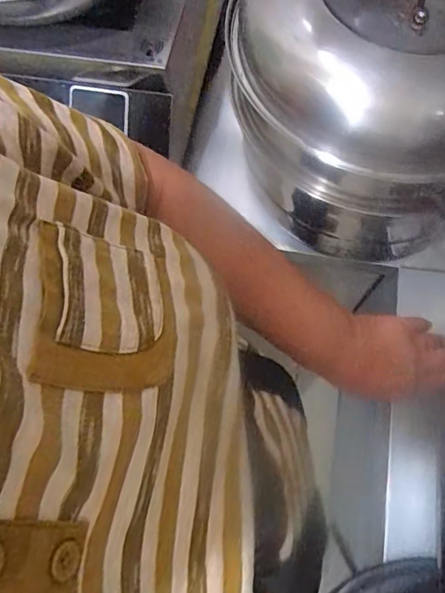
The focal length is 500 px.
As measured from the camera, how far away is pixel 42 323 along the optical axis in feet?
0.729

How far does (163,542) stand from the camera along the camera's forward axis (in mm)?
257

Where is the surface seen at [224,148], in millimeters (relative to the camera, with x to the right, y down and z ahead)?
(6, -239, 763)

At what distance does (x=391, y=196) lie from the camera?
1.425ft

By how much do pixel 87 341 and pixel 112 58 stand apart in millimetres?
430

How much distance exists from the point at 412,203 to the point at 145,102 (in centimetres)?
33.8

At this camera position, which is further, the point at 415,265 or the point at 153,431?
the point at 415,265

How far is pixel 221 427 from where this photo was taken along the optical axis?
0.296 metres

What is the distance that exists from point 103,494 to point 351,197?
33.4 centimetres

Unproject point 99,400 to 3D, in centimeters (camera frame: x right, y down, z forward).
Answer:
(-5.0, 4.0, 23.3)

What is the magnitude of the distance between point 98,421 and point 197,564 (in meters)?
0.093

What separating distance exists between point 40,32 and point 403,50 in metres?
0.393

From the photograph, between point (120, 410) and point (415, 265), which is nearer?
point (120, 410)

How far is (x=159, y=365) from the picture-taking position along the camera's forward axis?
26.1 centimetres

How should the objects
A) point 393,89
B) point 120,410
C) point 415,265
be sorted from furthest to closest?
point 415,265 > point 393,89 > point 120,410

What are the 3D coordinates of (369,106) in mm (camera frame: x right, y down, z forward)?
(123, -159, 382)

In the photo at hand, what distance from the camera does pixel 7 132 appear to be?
26.1 cm

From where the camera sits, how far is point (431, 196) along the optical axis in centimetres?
41.0

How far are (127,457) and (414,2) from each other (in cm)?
37.1

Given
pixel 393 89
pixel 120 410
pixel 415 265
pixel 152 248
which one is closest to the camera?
pixel 120 410

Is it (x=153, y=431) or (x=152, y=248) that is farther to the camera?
(x=152, y=248)

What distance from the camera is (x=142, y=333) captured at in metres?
0.259

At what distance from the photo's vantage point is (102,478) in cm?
23.2
